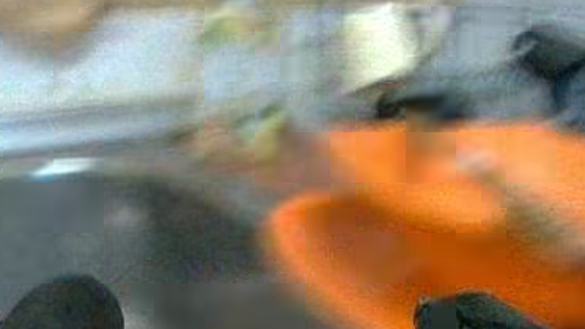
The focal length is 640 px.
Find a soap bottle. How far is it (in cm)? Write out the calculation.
Location: (241, 101)
Endpoints: (198, 34), (280, 36)
Size in the image = sqrt((280 - 198)^2 + (36 - 34)^2) = 82 px
Real size: about 6.5 cm
Distance from the camera = focal length * real size / size in the image = 640 * 6.5 / 82 = 50.7 cm
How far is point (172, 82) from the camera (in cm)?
62.3
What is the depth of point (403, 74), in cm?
58.5
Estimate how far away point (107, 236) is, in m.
0.52
